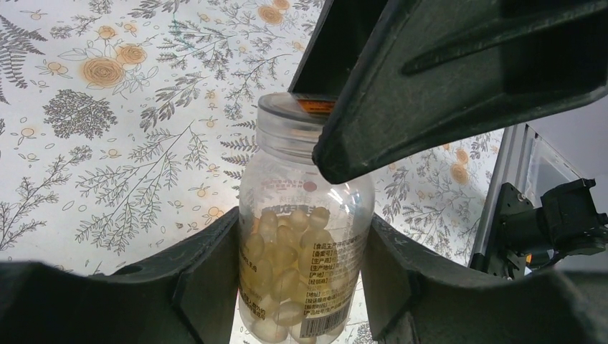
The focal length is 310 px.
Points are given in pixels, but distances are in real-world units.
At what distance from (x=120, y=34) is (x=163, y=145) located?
0.156 metres

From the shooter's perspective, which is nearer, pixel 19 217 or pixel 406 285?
pixel 406 285

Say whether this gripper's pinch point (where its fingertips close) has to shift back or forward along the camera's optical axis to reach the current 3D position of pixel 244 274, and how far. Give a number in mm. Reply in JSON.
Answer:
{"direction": "back", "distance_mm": 33}

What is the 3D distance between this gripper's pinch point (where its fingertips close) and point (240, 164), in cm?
23.1

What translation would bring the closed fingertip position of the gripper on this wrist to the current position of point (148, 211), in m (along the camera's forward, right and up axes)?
(0.156, -0.155, -0.017)

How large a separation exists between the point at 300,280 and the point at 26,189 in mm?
299

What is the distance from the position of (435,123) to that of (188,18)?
0.432 meters

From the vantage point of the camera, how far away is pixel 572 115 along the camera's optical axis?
626 mm

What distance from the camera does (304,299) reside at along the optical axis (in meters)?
0.107

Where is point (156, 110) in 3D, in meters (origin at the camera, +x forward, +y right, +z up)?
(0.349, -0.169, 0.074)

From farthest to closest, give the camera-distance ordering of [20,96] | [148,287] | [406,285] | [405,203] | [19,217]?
[405,203] → [20,96] → [19,217] → [406,285] → [148,287]

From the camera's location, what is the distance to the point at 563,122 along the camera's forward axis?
0.645 meters

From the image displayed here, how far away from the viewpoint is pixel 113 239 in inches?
11.18

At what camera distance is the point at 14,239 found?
0.838 feet

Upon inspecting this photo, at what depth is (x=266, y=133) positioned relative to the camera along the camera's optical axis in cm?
9.9

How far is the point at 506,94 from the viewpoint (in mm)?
88

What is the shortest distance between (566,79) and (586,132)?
0.754 meters

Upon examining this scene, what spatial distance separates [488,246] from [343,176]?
48.5 centimetres

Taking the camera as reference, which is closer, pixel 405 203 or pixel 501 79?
pixel 501 79

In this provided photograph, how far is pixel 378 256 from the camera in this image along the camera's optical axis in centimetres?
10.5

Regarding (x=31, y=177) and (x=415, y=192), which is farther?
(x=415, y=192)

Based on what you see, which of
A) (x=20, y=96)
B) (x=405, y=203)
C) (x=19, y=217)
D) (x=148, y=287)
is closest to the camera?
(x=148, y=287)

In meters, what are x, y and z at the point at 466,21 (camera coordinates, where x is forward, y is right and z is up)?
(0.077, 0.041, 0.039)

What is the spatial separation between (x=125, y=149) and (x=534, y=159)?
73.4 cm

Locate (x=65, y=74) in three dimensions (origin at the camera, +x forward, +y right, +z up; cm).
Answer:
(32.4, -25.5, 10.7)

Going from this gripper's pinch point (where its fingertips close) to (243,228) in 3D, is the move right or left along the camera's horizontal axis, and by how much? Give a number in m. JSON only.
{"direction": "left", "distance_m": 0.020}

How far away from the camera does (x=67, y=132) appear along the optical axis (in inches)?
11.92
